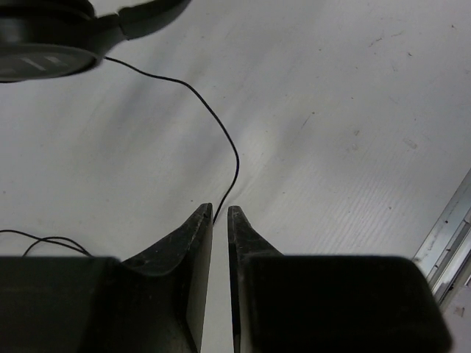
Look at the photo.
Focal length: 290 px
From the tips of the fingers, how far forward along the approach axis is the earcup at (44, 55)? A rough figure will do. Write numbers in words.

Forty-nine millimetres.

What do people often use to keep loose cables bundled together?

Cable ties or Velcro straps

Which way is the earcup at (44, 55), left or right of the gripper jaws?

Left.

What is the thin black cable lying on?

The cable is lying on a pale, scuffed flat surface.

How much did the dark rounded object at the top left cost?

I can't tell its price from the photo.

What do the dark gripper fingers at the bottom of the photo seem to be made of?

They look like they are made of black plastic or rubber.

